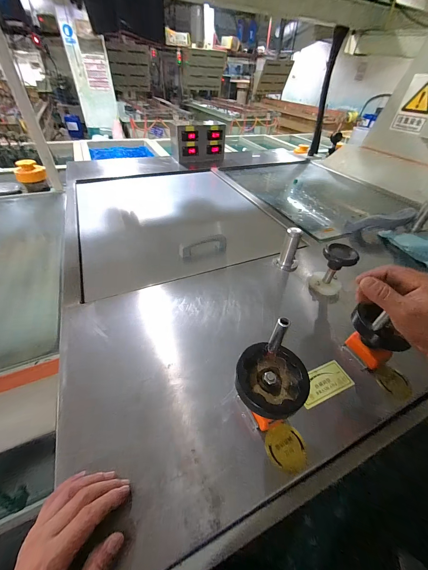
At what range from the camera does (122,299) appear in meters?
0.529

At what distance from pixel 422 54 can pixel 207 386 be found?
1574mm

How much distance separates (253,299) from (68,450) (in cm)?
42.1

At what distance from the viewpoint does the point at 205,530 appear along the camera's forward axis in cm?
26.5

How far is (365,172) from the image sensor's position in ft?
4.276

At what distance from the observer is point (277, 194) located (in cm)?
111.0

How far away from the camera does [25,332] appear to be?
27.22 inches

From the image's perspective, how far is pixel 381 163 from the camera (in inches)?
47.91

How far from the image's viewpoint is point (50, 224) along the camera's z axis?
102.0 centimetres

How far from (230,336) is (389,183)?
4.453ft

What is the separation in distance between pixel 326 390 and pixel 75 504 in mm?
380

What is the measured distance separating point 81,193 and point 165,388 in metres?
1.063

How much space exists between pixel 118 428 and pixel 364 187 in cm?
150.3

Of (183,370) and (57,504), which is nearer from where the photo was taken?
(57,504)

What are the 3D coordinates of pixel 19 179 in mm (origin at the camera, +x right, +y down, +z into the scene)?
(-1050, -574, 1217)

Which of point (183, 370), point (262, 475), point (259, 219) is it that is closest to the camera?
point (262, 475)

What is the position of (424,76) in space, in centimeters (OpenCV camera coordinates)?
(90.6, -89.6, 96.6)

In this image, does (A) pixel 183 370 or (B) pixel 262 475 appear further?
(A) pixel 183 370

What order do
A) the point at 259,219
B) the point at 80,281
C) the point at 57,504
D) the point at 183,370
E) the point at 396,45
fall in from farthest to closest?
the point at 396,45, the point at 259,219, the point at 80,281, the point at 183,370, the point at 57,504

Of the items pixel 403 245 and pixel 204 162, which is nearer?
pixel 403 245

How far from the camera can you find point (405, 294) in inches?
11.36

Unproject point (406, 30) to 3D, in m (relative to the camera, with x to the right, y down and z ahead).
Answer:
(1.046, -1.385, 1.224)

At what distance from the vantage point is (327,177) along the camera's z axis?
1406mm
